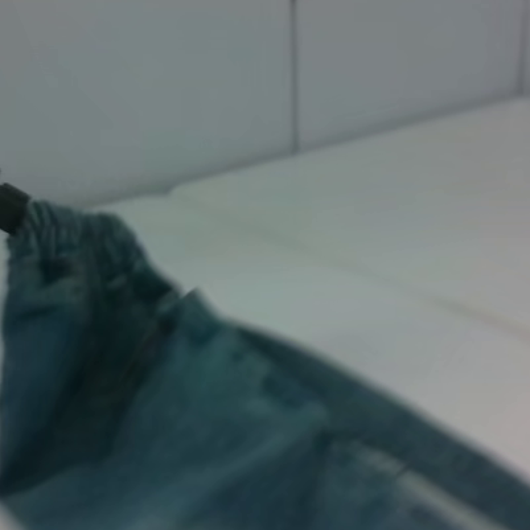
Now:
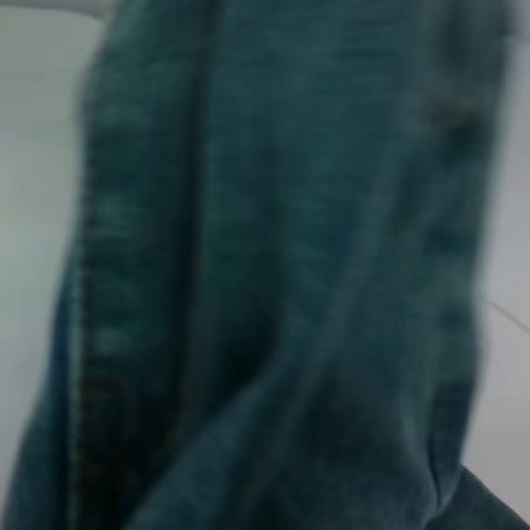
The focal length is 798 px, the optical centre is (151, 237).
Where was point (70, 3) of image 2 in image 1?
[139, 190]
